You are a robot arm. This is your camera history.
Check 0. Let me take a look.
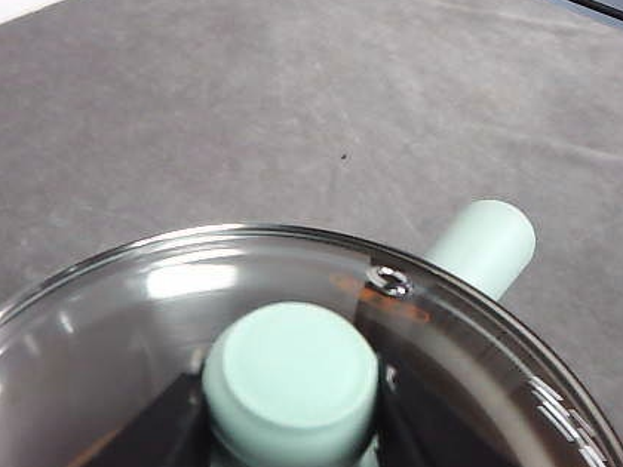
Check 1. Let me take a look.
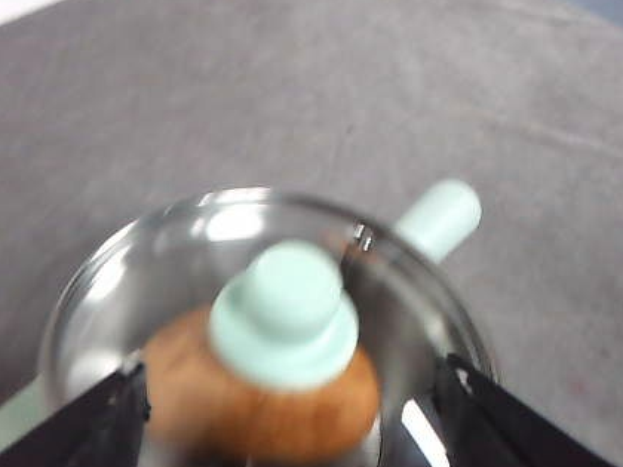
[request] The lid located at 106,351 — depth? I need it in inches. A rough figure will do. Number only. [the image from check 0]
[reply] 7
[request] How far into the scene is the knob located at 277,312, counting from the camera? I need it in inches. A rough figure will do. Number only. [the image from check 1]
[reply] 8
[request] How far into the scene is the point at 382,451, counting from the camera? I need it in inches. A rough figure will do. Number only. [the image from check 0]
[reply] 4
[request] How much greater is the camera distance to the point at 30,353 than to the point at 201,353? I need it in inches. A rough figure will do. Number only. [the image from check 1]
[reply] 5
